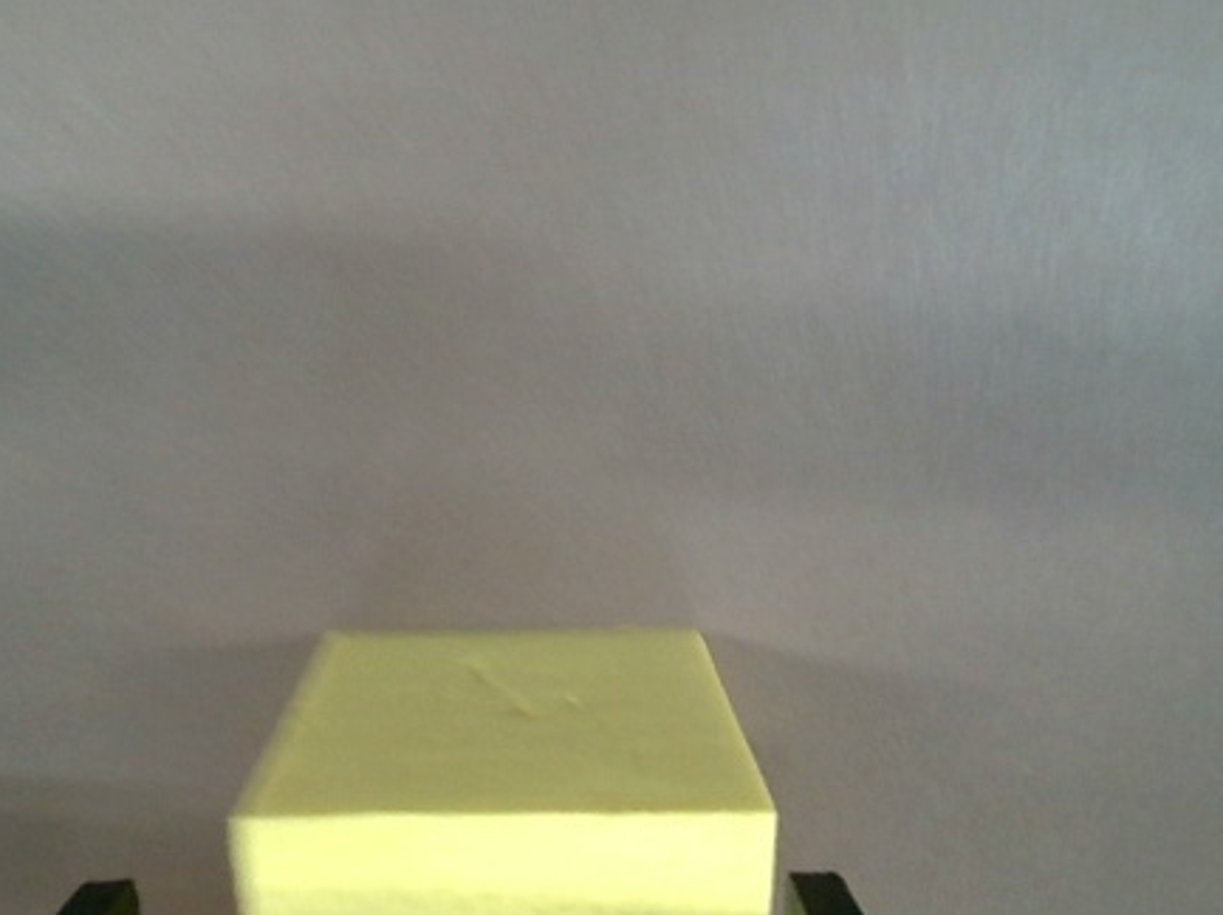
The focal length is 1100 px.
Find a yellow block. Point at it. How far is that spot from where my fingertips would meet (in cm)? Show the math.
Where the fingertips would meet: pixel (466, 896), depth ≈ 16.4 cm
Yellow block: pixel (504, 840), depth ≈ 12.1 cm
Ahead = object depth - fingertip depth = 12.1 - 16.4 = -4.3 cm
Right of the fingertips ≈ 0.7 cm
Down from the fingertips ≈ -2.2 cm
Distance = √(ahead² + right² + down²) = √((-4.3)² + 0.7² + (-2.2)²) = 4.9 cm
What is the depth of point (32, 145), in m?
0.168
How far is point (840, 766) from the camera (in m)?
0.189
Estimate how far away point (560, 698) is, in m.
0.156
